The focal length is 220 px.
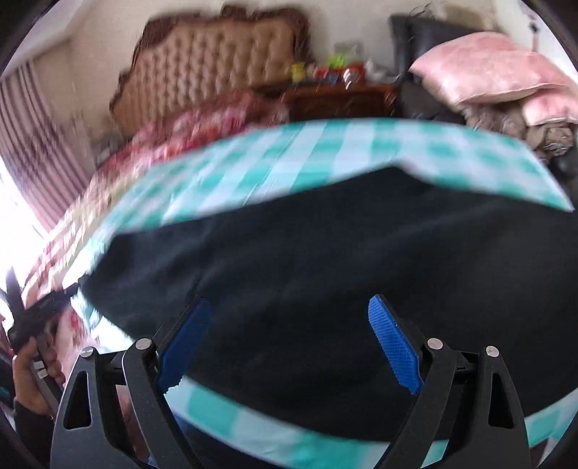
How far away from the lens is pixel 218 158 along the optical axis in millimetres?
540

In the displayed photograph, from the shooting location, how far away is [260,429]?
0.136 metres

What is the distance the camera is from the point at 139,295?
26.7 centimetres

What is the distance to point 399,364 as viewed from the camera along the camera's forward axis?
0.071m

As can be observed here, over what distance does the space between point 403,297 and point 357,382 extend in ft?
0.263

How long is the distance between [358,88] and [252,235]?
95.5 centimetres

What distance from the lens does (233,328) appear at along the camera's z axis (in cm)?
19.8

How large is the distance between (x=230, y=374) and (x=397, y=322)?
0.515 ft

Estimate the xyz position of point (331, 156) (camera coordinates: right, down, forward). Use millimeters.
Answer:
(74, -150, 384)

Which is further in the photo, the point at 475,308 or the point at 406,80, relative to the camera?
the point at 406,80

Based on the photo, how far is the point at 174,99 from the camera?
1.406 m

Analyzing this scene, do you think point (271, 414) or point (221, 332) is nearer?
point (271, 414)

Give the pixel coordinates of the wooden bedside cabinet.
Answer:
(340,99)

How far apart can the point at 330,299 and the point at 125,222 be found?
550 mm

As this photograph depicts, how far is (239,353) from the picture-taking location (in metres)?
0.180

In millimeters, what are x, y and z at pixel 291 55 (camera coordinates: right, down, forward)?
(4, -1114, 1016)

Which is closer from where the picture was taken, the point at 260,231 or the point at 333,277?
the point at 333,277

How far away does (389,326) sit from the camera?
0.281 feet
